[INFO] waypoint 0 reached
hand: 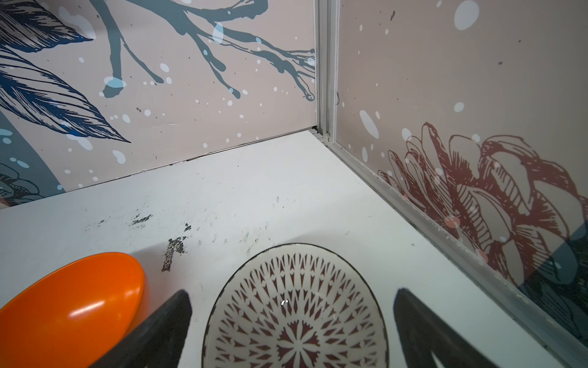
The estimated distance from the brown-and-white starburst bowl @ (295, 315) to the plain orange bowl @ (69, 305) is 19.3 cm.
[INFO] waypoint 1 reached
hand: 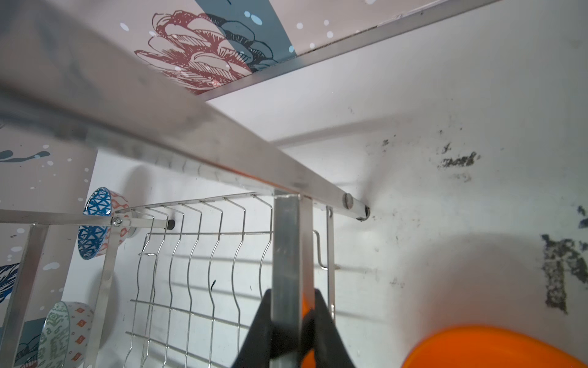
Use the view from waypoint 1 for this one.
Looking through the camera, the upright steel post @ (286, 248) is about 7.3 cm away.
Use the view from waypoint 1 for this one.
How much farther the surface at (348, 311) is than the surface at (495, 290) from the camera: 4.3 cm.
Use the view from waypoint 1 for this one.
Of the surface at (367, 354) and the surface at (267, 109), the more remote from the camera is the surface at (267, 109).
